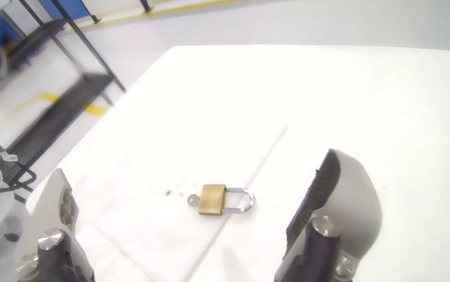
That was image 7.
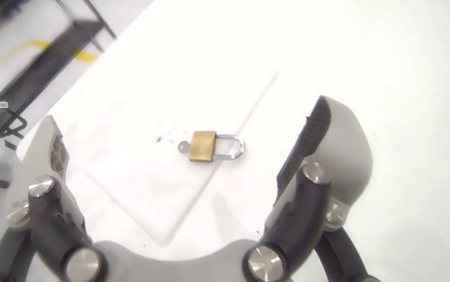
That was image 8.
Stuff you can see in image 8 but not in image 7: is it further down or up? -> down
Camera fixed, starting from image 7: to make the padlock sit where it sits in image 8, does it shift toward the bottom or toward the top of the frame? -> toward the top
